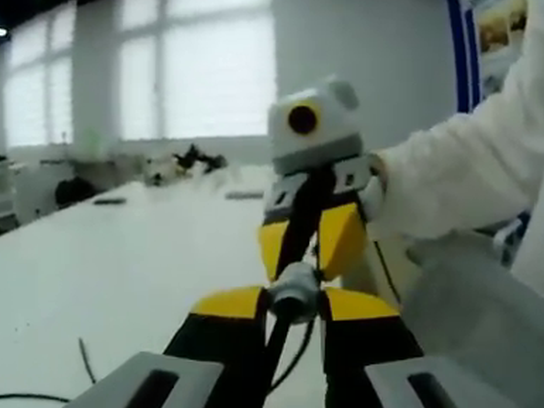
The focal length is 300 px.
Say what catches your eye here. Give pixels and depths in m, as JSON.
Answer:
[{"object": "gland", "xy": [294, 292], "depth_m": 0.118}]

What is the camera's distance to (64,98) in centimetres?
259.2

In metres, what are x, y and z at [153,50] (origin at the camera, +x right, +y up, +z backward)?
(-1.136, 1.378, -2.356)

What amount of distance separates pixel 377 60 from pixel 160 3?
6.840 ft

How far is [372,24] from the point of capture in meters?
2.062

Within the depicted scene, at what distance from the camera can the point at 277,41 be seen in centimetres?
222.1

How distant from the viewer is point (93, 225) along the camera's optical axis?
1.009 metres

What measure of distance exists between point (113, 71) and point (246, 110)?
57.09 inches

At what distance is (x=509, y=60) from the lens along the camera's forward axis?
1254mm

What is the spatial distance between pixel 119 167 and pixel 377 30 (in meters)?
2.461

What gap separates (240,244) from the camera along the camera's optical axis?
87.1cm

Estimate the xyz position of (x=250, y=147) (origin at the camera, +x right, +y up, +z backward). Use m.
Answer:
(-0.185, 0.485, -2.550)

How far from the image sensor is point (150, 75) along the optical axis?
2432 mm

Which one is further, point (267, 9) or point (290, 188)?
point (267, 9)

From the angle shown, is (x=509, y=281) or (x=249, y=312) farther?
(x=509, y=281)

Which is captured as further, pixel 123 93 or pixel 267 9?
pixel 123 93

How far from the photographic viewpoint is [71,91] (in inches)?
100.77

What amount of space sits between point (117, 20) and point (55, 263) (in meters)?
2.704
